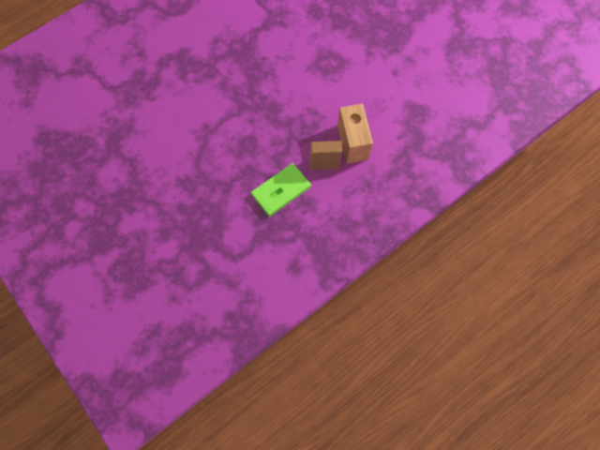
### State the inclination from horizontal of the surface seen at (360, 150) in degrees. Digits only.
89

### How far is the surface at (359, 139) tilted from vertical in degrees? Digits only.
90

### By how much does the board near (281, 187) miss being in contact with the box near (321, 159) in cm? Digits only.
1.5

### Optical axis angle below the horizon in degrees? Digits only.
72

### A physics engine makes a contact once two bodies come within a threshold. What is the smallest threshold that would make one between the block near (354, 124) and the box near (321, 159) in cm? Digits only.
0.9

